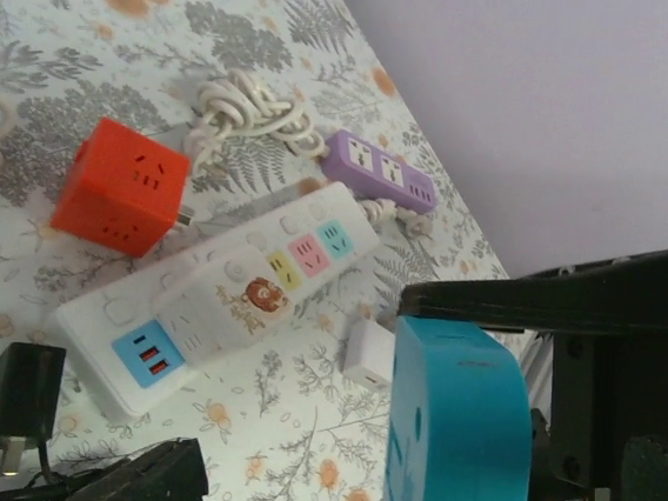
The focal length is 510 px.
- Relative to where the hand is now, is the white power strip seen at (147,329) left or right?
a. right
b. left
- b. left
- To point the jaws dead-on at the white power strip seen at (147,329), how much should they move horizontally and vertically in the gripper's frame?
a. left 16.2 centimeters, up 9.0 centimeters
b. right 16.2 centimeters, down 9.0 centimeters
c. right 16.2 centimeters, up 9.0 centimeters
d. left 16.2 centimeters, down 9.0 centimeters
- d. left 16.2 centimeters, down 9.0 centimeters
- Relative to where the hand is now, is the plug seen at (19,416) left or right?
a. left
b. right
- a. left
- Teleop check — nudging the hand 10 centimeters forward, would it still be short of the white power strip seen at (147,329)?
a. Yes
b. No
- a. Yes
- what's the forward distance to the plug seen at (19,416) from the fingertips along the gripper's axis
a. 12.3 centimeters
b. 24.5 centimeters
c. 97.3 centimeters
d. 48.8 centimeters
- a. 12.3 centimeters
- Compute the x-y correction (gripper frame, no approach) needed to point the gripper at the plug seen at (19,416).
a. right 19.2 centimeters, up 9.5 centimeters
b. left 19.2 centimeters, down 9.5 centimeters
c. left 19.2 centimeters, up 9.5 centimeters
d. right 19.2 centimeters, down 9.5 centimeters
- b. left 19.2 centimeters, down 9.5 centimeters
